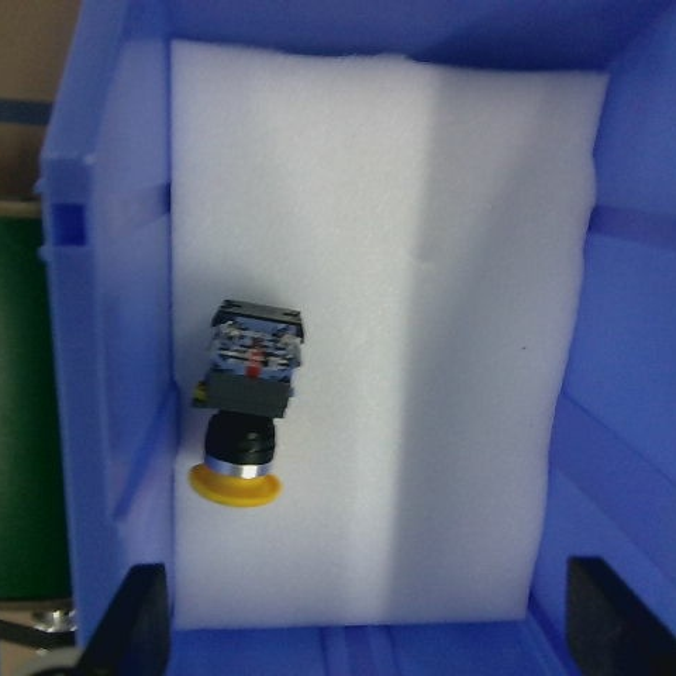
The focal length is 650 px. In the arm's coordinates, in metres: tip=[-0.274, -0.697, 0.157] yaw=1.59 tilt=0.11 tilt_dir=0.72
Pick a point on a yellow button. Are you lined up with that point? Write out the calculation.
Yellow button: pixel (244, 409)
Going straight down, the gripper lands at: (318, 408)
Error right in the image ≈ -0.031 m
Error up in the image ≈ 0.012 m
Image right, in the arm's axes = (cos(yaw), sin(yaw)) = (cos(1.59), sin(1.59)) = (-0.019, 1.000)
Image up, in the arm's axes = (-sin(yaw), cos(yaw)) = (-1.000, -0.019)
Move = error right * image right + error up * image up = -0.031 * (-0.019, 1.000) + 0.012 * (-1.000, -0.019) = (-0.011, -0.031) m
Goal = tip + move = (-0.274, -0.697) + (-0.011, -0.031) = (-0.285, -0.728) m
Distance to move = sqrt((-0.011)^2 + (-0.031)^2) = 0.033 m
Lined up (within 0.02 m)? 0.033 >= 0.02, so no
